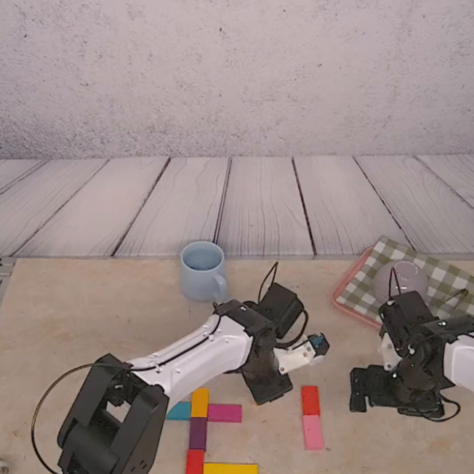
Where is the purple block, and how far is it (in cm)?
(198, 425), 96.2 cm
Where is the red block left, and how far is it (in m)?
(194, 459), 0.937 m
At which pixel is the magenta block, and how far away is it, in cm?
(219, 413), 98.4 cm
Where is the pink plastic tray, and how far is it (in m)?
(357, 269), 1.207 m
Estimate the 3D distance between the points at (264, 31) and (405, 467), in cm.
76.0
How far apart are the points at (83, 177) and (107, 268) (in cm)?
21.6
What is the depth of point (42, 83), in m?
0.961
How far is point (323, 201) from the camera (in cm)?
116.4
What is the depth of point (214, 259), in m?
1.149
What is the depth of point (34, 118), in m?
1.014
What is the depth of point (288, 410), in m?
0.992
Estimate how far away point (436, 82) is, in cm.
97.0
